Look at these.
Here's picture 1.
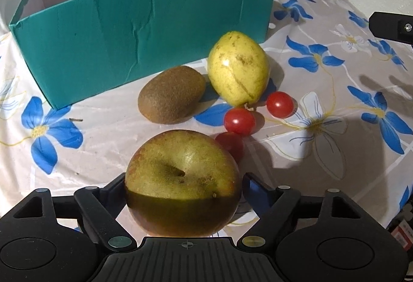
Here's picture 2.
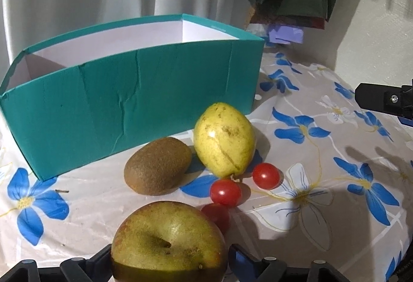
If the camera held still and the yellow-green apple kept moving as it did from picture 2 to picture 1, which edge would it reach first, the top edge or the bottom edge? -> the top edge
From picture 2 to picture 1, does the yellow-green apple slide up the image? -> yes
